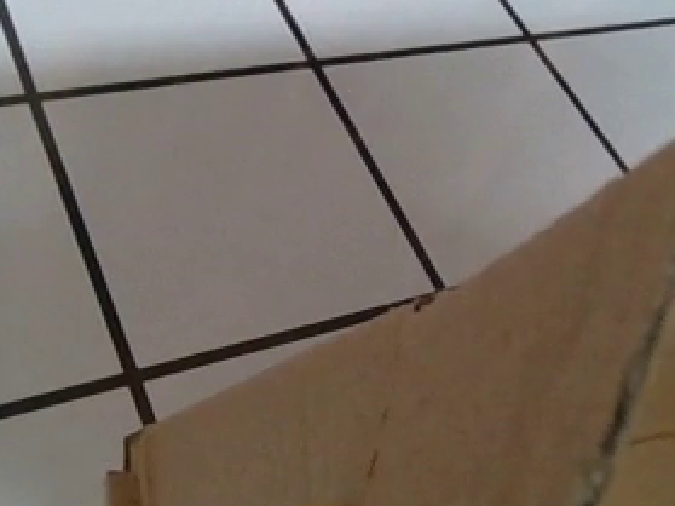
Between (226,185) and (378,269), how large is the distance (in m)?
0.054

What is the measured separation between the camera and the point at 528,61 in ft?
1.238

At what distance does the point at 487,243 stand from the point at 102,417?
0.138m

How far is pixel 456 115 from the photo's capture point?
1.138ft

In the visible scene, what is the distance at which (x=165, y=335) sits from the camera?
261mm

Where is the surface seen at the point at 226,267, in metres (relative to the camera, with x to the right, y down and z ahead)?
(-0.032, 0.004, 0.279)

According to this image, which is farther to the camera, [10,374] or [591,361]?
[10,374]

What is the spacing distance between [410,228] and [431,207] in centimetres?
1.4

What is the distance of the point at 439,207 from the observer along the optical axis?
31.8cm

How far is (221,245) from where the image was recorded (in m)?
0.283

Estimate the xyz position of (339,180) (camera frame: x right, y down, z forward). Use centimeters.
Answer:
(0.1, -2.4, 31.2)

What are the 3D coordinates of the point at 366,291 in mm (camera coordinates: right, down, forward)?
(9, 11, 289)

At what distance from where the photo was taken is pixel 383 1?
372 millimetres

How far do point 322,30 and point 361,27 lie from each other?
1.7 cm

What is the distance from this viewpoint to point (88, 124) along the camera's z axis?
0.294 metres

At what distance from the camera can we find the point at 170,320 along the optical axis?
0.866ft

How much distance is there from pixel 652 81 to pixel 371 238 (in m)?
0.164

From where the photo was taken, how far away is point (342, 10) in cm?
36.2

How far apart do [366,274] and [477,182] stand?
0.062 metres
